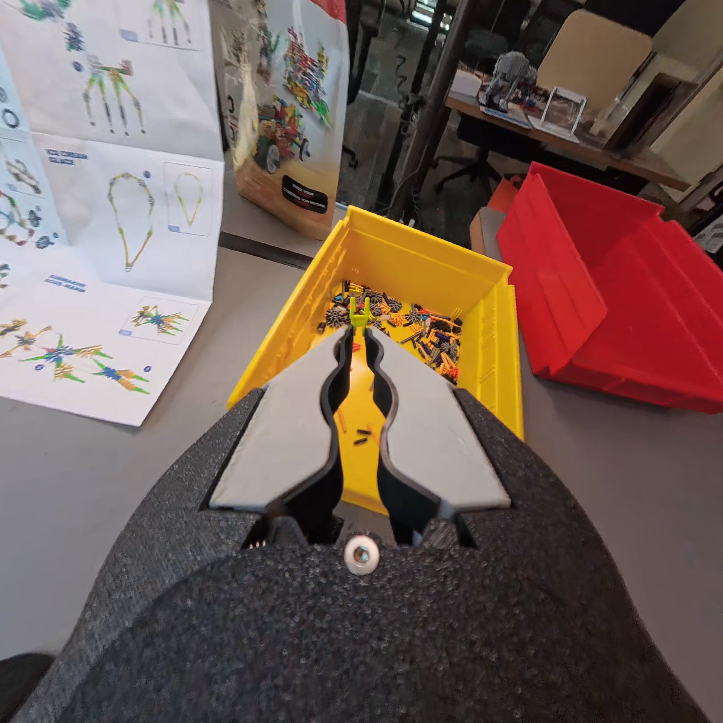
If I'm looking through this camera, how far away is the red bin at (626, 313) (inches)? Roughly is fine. roughly 17 inches
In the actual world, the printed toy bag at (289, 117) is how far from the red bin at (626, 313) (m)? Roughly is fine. roughly 0.53 meters
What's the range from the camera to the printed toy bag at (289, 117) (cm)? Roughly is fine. roughly 36 centimeters
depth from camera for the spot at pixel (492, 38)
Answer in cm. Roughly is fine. roughly 262 centimeters
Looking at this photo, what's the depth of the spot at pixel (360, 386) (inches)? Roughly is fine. roughly 13 inches
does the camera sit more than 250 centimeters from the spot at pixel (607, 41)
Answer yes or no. no
